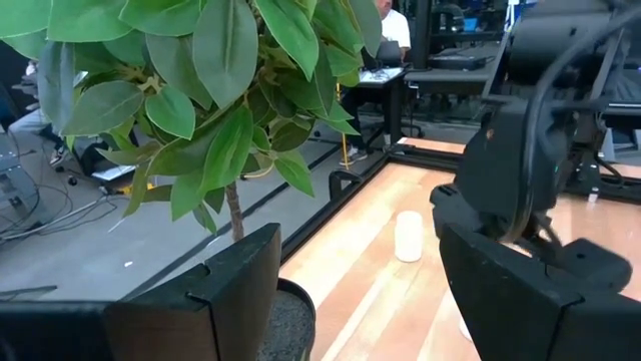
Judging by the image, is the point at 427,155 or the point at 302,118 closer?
the point at 302,118

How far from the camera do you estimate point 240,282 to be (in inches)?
3.15

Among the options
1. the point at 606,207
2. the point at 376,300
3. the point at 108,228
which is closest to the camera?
the point at 376,300

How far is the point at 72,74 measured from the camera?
0.138 metres

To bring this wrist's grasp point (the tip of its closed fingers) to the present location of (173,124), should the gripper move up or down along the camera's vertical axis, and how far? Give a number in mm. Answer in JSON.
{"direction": "up", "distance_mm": 42}

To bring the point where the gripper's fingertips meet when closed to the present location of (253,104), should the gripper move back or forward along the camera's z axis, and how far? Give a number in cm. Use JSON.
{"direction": "forward", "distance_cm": 6.1}

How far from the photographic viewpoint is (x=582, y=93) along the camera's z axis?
0.237m

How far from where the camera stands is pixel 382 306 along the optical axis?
0.440 meters

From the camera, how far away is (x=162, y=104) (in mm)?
132

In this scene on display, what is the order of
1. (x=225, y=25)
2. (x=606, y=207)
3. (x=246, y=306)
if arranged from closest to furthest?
(x=246, y=306) < (x=225, y=25) < (x=606, y=207)

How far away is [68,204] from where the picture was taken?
9.971 ft

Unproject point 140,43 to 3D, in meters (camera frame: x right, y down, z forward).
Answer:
(-0.076, -0.059, 0.133)

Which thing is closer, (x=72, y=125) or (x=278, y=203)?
(x=72, y=125)

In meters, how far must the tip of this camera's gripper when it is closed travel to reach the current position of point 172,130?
0.081

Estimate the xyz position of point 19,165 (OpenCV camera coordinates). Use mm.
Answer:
(-2643, -163, 2787)

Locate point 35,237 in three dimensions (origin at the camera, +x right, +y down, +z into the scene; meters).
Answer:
(-2.298, 0.418, 2.557)

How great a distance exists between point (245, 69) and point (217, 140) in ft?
0.126

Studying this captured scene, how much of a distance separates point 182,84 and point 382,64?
2804 mm

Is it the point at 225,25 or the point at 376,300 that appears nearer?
the point at 225,25

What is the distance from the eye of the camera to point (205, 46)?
113 millimetres

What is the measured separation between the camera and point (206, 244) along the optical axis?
2.282 meters

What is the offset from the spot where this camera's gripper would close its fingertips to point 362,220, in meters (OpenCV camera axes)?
(0.064, 0.049, 0.519)

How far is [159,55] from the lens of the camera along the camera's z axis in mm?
117

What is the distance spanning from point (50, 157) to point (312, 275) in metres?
4.387

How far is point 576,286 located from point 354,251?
0.495 metres

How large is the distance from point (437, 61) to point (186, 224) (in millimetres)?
2164

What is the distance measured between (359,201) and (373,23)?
1.813 feet
